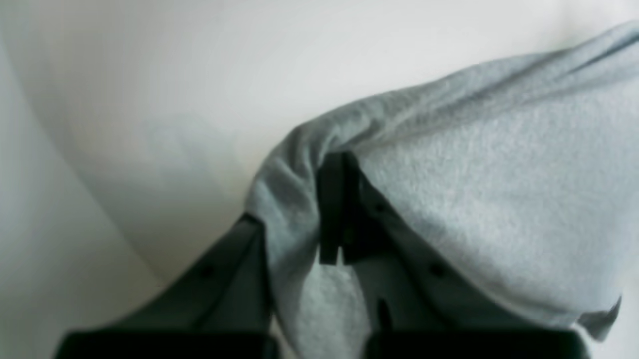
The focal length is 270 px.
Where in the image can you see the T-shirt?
(474, 174)

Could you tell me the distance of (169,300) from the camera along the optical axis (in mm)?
58
